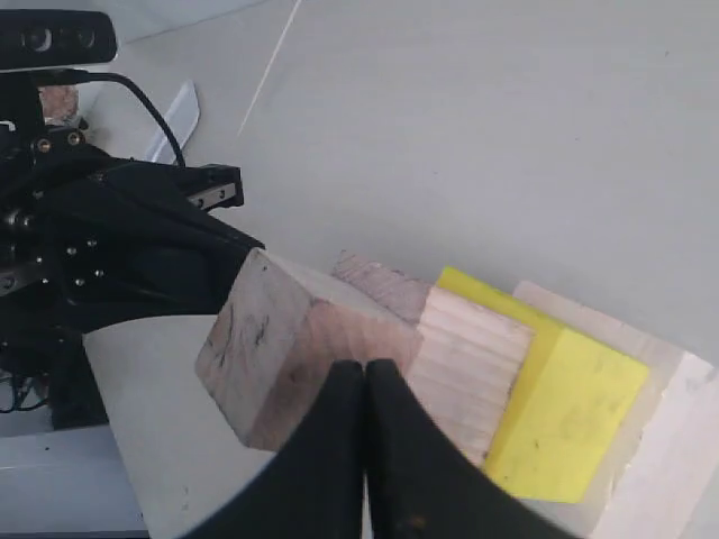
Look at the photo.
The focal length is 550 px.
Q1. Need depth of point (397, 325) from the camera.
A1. 14.7 centimetres.

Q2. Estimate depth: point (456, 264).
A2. Approximately 41.4 centimetres.

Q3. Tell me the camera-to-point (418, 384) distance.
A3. I'd say 15.7 centimetres.

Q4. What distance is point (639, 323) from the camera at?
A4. The camera is 30.1 centimetres from point (639, 323).

